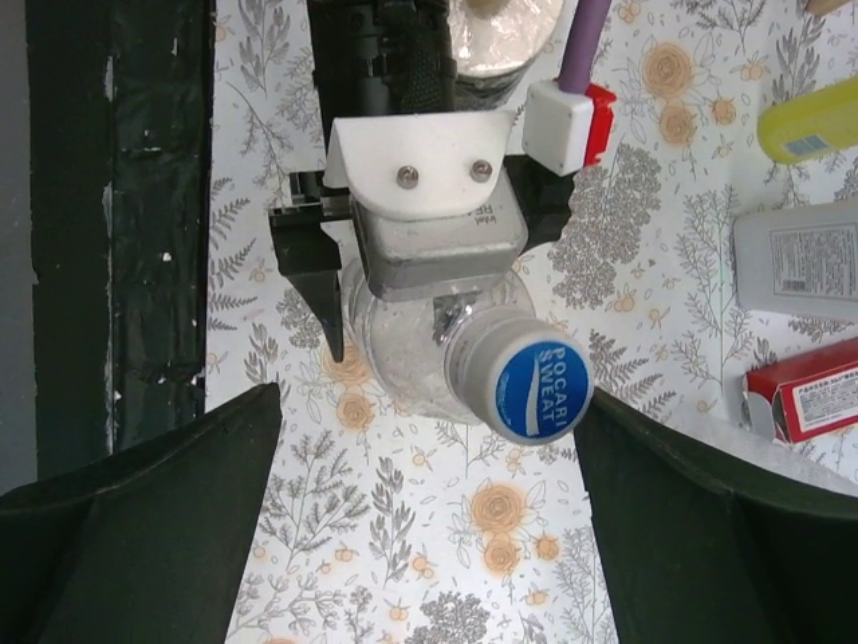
A puck slides from the red box seen at <802, 396> horizontally toward the left border of the image. Will it go over the image's central vertical line?
yes
Should a person facing the camera turn left to look at the white bottle seen at <797, 254>?
yes
After spinning the image half a turn, is the white bottle seen at <797, 254> on the left-hand side?
yes
